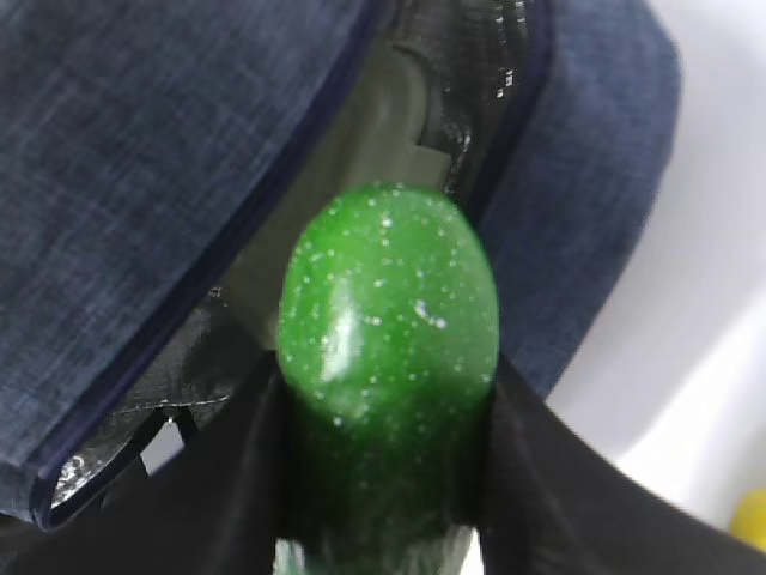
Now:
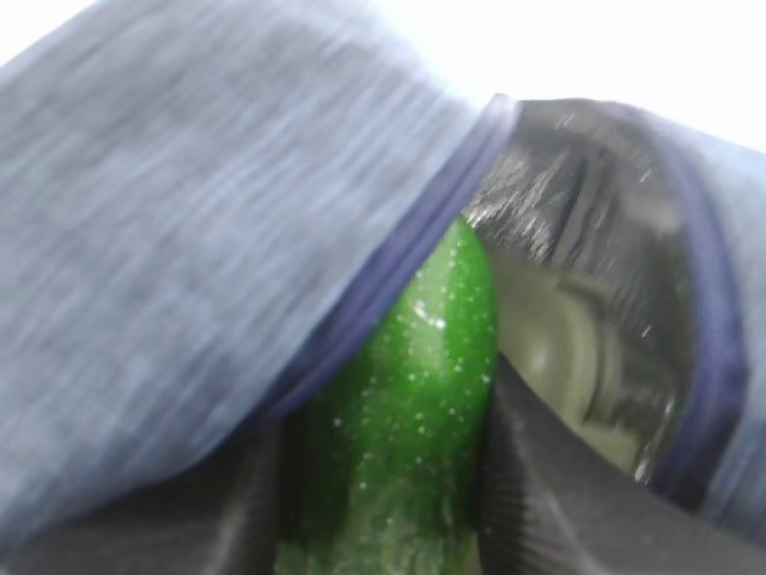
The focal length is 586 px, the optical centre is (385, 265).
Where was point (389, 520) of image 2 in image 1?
moved
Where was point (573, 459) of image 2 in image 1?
on the gripper
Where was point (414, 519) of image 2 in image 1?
moved
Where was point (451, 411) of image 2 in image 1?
moved
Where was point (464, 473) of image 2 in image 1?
on the gripper
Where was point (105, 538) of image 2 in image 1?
on the gripper
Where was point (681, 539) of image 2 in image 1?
on the gripper
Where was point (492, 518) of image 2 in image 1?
on the gripper
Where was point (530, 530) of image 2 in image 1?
on the gripper
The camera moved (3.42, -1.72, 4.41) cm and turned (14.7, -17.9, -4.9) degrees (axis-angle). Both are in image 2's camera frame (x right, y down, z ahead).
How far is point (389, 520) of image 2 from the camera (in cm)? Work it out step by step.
Match in image 1: it moved, so can't triangulate
Estimated depth ≈ 8.8 cm
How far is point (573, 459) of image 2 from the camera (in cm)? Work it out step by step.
Match in image 1: it moves with the camera, so can't triangulate
Estimated depth ≈ 7.9 cm
